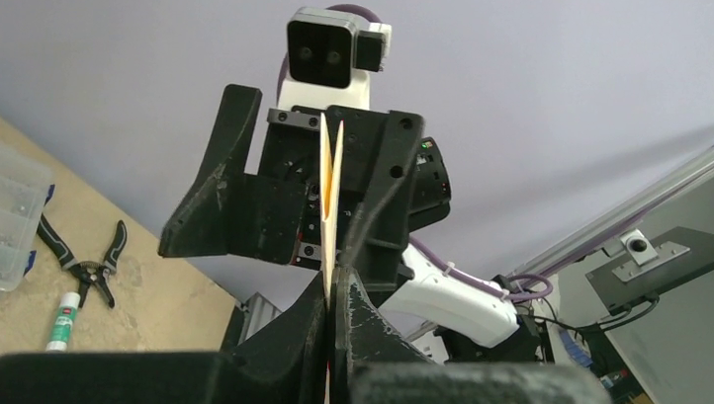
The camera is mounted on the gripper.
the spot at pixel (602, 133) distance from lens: 693 millimetres.
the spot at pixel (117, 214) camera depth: 705 millimetres.
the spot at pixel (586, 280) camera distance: 847 millimetres.
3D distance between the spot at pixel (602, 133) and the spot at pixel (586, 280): 316 millimetres.
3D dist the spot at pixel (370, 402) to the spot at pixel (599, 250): 959 millimetres.
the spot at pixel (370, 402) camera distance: 35 millimetres.
